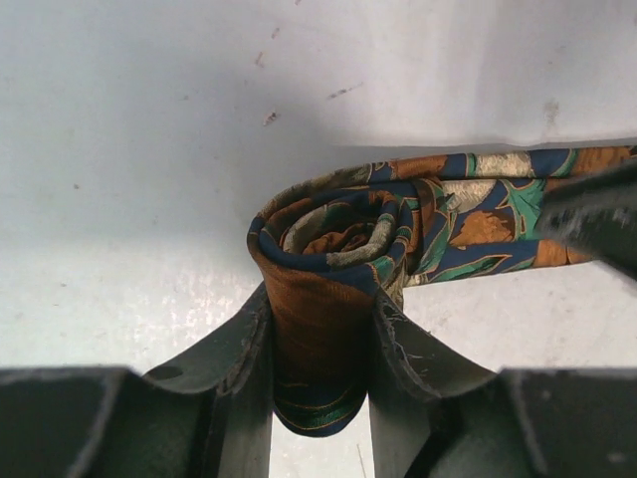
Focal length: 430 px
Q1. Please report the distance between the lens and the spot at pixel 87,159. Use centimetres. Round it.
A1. 15 cm or so.

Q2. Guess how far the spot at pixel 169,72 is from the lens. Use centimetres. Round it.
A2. The spot at pixel 169,72 sits about 15 cm away.

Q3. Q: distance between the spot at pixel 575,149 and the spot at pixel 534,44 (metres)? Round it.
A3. The distance is about 0.06 m.

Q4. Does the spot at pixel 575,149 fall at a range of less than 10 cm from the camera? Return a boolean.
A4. false

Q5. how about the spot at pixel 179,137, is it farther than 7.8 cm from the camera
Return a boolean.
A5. true

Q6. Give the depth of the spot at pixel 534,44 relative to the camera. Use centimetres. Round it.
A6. 21 cm or so.

